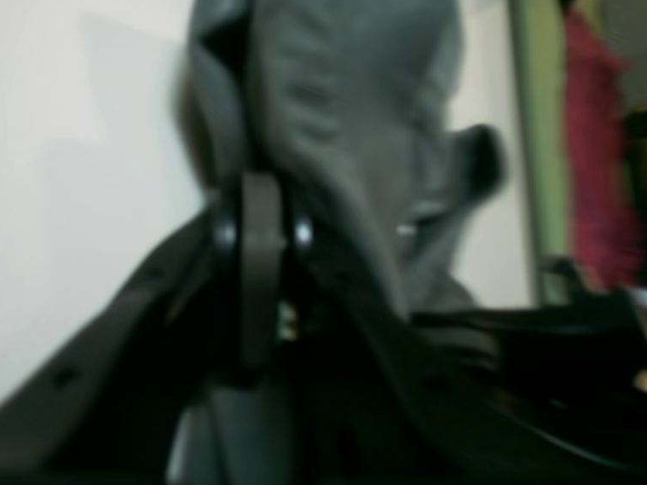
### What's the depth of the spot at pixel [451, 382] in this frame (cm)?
Depth: 6.7 centimeters.

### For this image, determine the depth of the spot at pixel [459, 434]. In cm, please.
5.8 centimeters.

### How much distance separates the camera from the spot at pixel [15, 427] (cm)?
5.0 centimeters.

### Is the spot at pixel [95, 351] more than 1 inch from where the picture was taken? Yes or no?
yes

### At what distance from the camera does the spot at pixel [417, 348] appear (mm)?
I'd estimate 73 millimeters.

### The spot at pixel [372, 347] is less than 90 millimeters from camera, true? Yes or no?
yes

